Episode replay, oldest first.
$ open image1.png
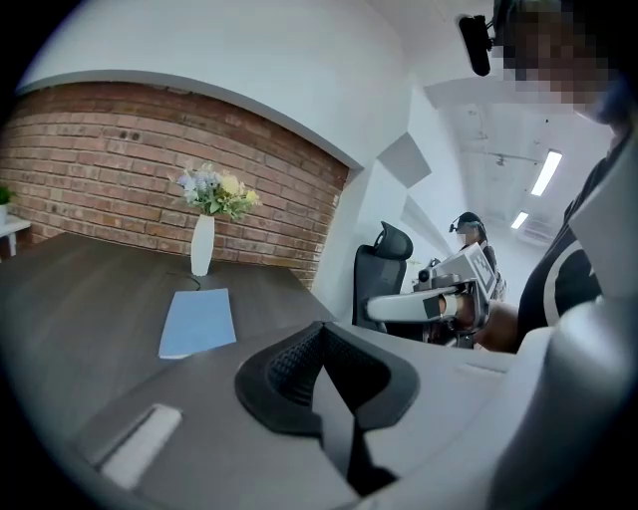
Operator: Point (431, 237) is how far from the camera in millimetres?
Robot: approximately 1887 mm
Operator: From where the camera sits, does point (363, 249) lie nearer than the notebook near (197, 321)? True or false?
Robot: false
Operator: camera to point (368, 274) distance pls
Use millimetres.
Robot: approximately 659 mm
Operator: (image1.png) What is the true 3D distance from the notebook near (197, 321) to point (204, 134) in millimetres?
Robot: approximately 677 mm
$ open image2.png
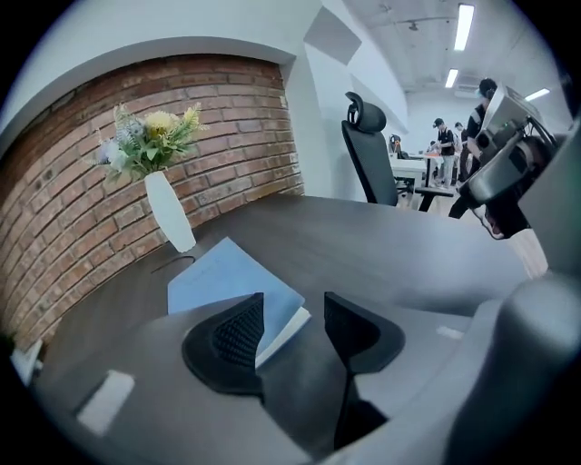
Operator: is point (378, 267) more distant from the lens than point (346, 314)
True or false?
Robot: true
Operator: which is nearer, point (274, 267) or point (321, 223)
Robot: point (274, 267)
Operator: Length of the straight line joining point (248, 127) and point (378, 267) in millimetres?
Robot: approximately 657 mm
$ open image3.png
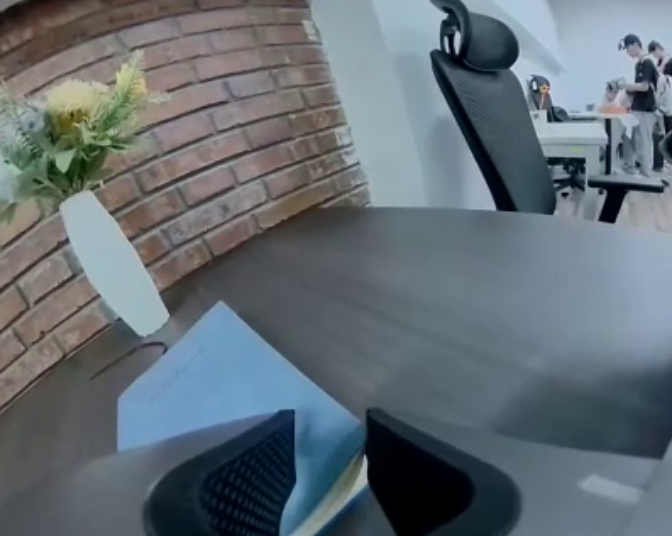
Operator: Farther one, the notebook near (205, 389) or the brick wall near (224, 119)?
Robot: the brick wall
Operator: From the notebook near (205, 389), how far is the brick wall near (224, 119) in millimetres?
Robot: approximately 537 mm
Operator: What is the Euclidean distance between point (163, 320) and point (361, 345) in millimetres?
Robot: approximately 300 mm
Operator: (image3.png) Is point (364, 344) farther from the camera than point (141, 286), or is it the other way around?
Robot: point (141, 286)
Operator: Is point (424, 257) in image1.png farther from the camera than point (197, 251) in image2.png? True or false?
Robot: true
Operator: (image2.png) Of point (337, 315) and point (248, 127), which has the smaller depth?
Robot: point (337, 315)
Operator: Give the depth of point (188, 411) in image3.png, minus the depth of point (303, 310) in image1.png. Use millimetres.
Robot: -341 mm
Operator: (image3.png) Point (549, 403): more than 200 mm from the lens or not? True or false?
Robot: false
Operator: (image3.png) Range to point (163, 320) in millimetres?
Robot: approximately 317 mm
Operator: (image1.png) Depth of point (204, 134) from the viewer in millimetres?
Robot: approximately 421 mm
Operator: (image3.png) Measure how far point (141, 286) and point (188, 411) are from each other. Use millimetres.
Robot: approximately 236 mm
